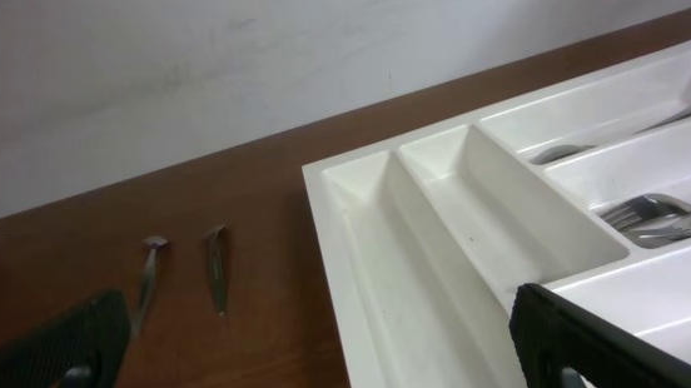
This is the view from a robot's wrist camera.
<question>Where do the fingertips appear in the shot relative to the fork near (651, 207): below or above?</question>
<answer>below</answer>
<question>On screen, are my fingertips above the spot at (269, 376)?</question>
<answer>yes</answer>
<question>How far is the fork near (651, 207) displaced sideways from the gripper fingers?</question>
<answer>242 mm to the right</answer>
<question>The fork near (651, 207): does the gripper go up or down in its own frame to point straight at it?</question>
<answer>down</answer>
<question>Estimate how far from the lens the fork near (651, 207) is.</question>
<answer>296 mm</answer>
